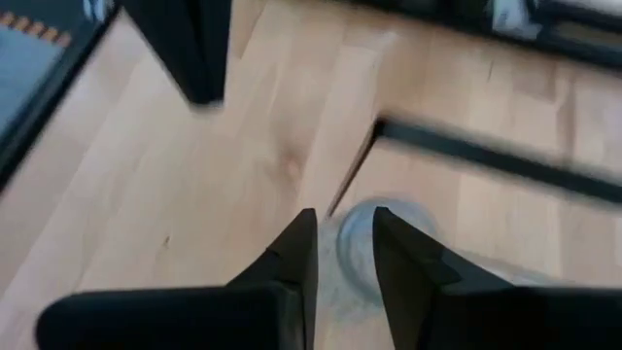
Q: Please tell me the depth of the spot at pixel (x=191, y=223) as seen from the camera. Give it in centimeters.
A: About 25.9 cm
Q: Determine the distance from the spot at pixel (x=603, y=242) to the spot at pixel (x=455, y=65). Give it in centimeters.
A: About 21.3 cm
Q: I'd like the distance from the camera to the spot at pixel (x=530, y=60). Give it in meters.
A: About 0.344 m
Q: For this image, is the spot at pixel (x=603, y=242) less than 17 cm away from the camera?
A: No
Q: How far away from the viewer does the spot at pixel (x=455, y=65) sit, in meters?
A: About 0.334 m
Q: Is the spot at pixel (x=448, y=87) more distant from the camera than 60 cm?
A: No
